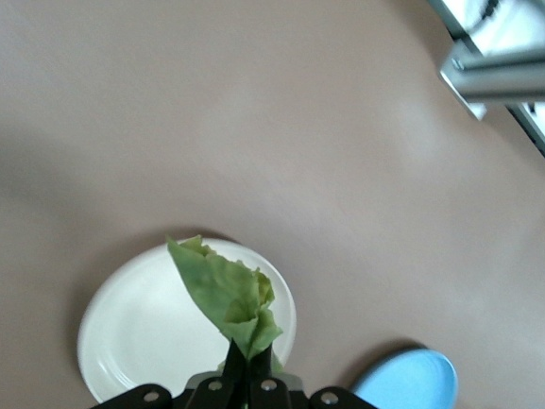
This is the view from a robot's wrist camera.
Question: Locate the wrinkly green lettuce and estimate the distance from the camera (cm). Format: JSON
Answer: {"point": [225, 288], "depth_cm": 14.6}

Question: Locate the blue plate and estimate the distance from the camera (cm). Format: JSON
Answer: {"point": [408, 387], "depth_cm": 50.9}

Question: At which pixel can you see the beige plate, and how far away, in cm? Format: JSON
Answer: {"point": [140, 331], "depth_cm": 33.3}

